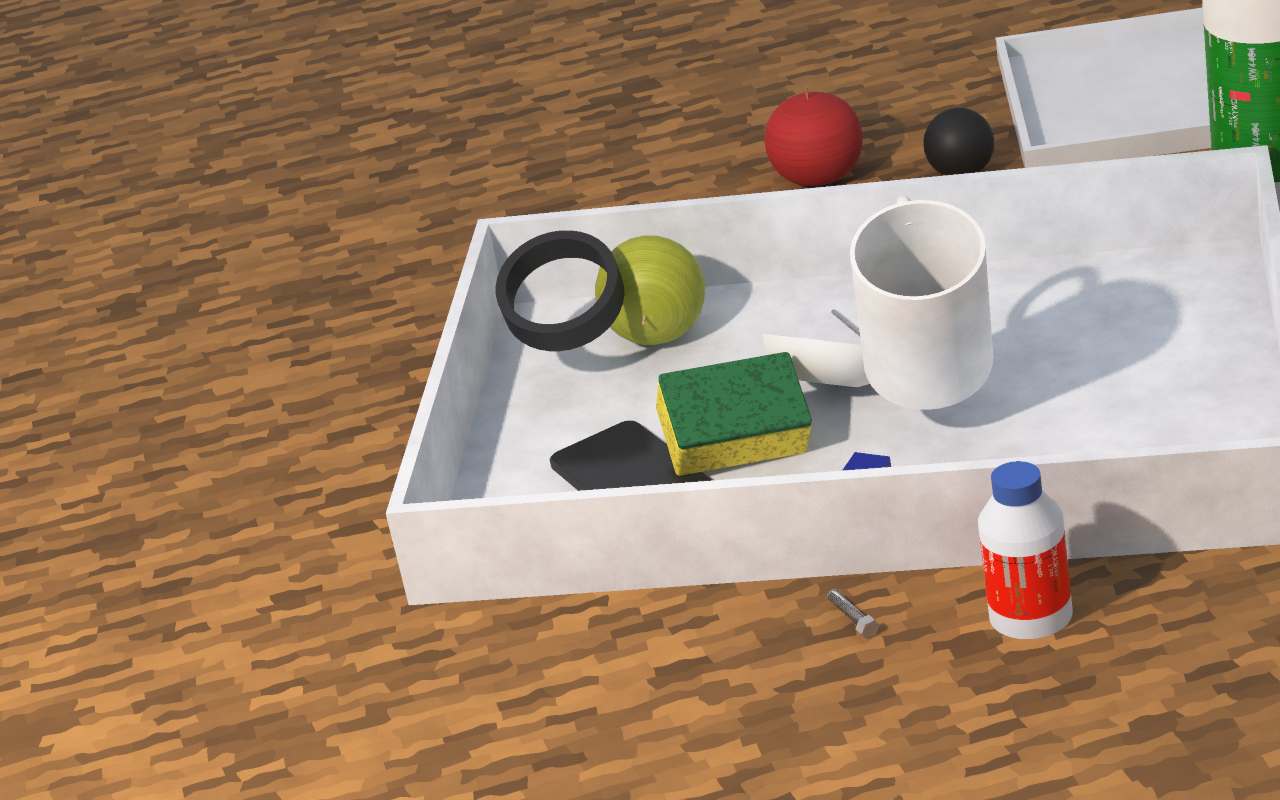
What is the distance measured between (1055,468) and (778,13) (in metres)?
0.928

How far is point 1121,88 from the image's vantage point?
2353 millimetres

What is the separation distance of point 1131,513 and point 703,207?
496mm

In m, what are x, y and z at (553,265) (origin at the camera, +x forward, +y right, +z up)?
(2.186, -0.067, 0.104)

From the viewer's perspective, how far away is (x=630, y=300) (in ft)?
6.795

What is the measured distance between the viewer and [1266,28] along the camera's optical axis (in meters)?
2.035

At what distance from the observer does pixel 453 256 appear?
229.8 cm

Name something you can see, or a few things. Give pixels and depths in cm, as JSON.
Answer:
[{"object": "bowl", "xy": [821, 360], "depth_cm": 196.1}, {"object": "ball", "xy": [958, 142], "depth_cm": 223.4}]

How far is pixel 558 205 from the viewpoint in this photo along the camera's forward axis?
234.5cm

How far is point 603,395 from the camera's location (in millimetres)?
2069

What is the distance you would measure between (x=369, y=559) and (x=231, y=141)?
729mm

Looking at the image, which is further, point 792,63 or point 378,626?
point 792,63

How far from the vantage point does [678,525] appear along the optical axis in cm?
182.8

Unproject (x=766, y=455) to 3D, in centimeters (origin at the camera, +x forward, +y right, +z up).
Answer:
(194.9, 8.8, -3.8)

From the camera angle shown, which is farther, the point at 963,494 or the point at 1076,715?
the point at 963,494

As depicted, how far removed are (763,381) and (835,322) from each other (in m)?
0.176

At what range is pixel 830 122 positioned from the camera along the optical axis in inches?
88.76

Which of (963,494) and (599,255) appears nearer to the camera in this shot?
(963,494)
